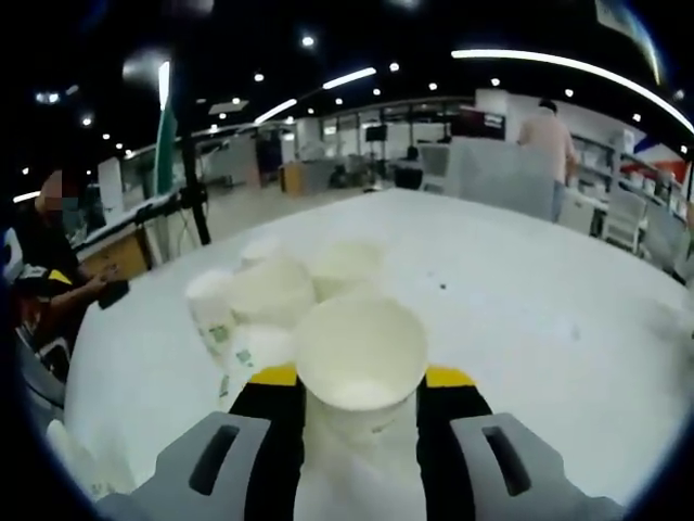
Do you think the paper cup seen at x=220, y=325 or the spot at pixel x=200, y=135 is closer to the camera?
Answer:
paper cup seen at x=220, y=325
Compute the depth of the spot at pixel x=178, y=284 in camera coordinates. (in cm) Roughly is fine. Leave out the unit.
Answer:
33
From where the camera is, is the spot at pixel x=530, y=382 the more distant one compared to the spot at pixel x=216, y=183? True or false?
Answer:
False
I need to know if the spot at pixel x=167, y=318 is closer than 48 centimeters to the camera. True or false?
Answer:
True
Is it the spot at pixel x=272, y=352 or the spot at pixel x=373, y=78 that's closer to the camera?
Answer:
spot at pixel x=272, y=352
